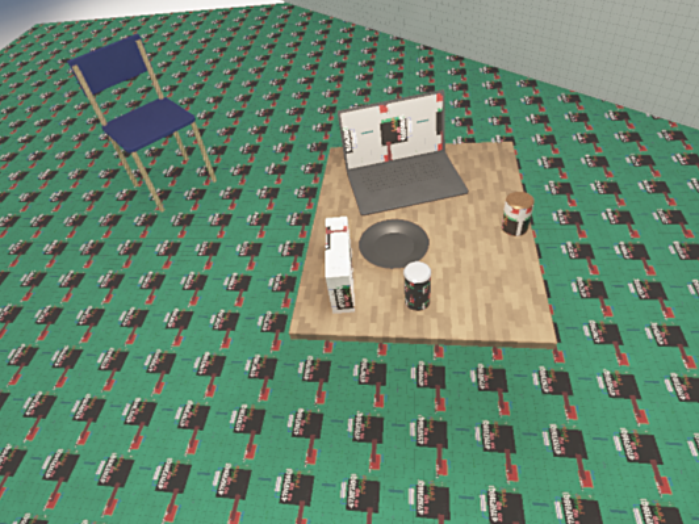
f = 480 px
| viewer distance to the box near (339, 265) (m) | 1.2 |
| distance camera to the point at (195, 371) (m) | 2.1 |
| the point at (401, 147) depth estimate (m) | 1.6 |
